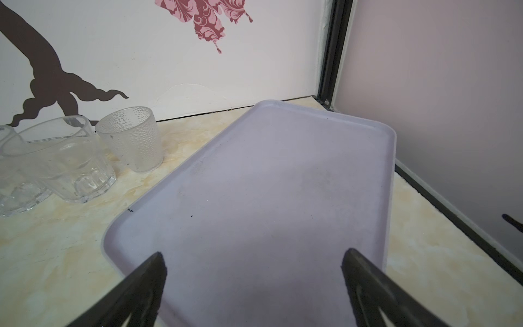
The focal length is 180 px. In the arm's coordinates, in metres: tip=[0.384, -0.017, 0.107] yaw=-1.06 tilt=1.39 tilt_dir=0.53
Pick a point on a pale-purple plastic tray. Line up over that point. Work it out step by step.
Pale-purple plastic tray: pixel (253, 219)
Where the gripper would land: (260, 317)
Error right in the picture ≈ -0.005 m
Error up in the picture ≈ 0.085 m
Picture right, in the arm's axes = (cos(yaw), sin(yaw)) = (cos(-1.06), sin(-1.06)) = (0.489, -0.872)
Picture up, in the arm's axes = (-sin(yaw), cos(yaw)) = (0.872, 0.489)
Move = error right × picture right + error up × picture up = -0.005 × (0.489, -0.872) + 0.085 × (0.872, 0.489) = (0.072, 0.046) m
Target = tip + move = (0.384, -0.017) + (0.072, 0.046) = (0.456, 0.029) m
Distance to move = √(0.072² + 0.046²) = 0.085 m
Lined up before the move (within 0.02 m)? 0.085 ≥ 0.02, so no
